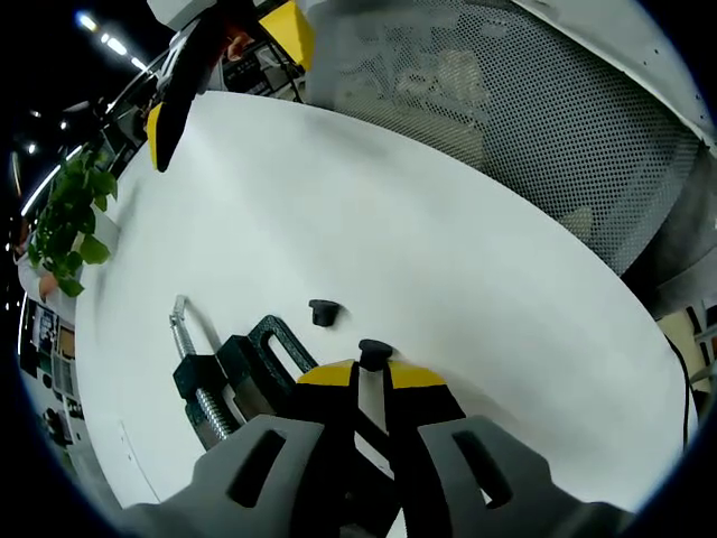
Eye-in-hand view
Operator: Depth-wise, how much farther is pixel [465, 123] than the vise seen at [241, 376]?
Robot: Approximately 6.3 centimeters.
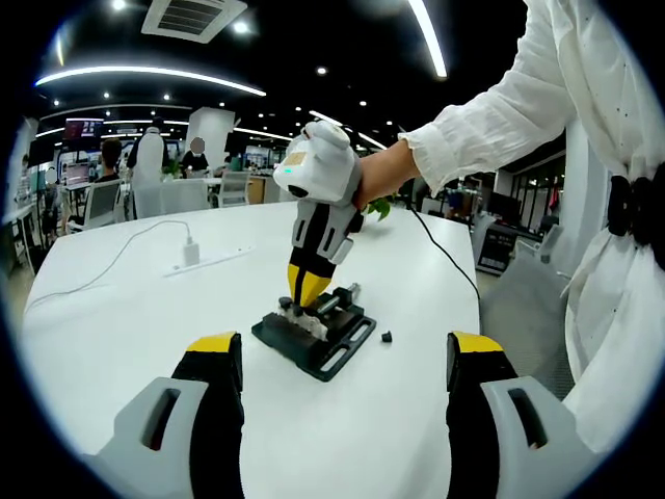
Operator: Depth-wise, how much farther is pixel [213, 246] than pixel [458, 136]?
Robot: Approximately 35.2 centimeters.
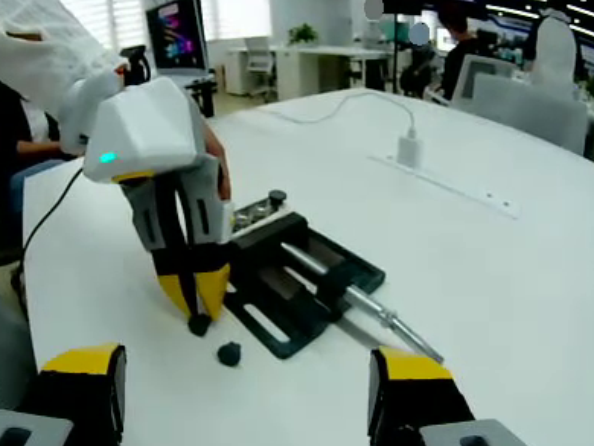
Operator: Depth-wise, how much farther is the vise seen at [290, 267] than the loose stopper seen at [229, 353]?
Robot: Approximately 6.9 centimeters.
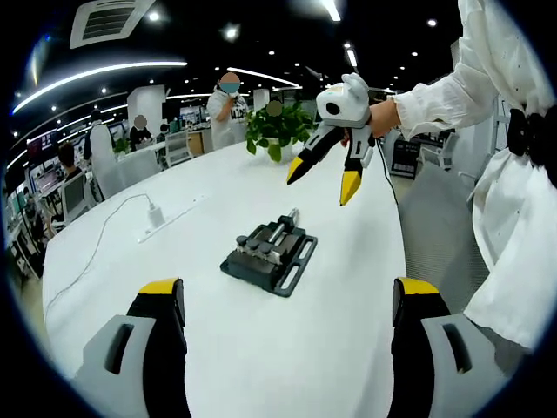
Operator: Depth-wise, how much farther is pixel [321, 293] than pixel [335, 321]?
Robot: Approximately 4.6 centimeters.
